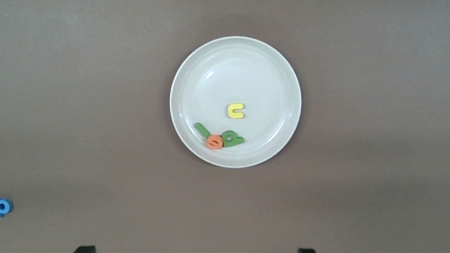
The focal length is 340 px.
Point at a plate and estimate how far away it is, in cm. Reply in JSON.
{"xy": [232, 70], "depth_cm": 52.5}
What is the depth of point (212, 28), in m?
0.519
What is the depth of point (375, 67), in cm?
52.1
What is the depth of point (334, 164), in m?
0.549
